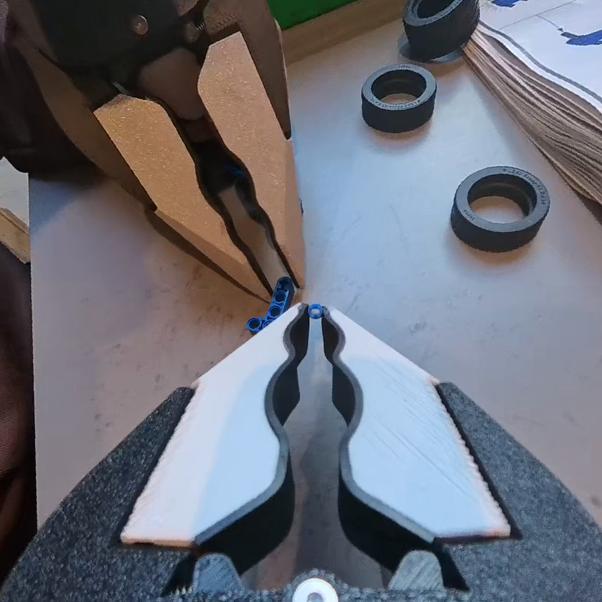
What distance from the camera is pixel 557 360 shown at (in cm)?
15.9

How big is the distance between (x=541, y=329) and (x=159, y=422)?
0.160m

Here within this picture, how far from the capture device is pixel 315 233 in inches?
8.56

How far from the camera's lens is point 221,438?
7.9 cm

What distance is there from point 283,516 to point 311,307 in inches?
3.80

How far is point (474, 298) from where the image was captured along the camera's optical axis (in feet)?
0.591

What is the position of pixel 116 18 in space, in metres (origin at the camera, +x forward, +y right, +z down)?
(0.159, -0.065, -0.099)

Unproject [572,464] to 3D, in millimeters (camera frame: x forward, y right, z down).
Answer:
(137, 103, 62)

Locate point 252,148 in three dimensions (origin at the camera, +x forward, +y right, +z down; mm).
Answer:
(172, -19, -60)

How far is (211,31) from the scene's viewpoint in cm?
16.5

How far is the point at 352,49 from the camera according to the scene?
0.972ft

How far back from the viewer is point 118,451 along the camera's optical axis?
0.077 meters

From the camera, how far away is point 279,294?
190mm

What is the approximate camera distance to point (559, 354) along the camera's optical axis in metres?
0.159
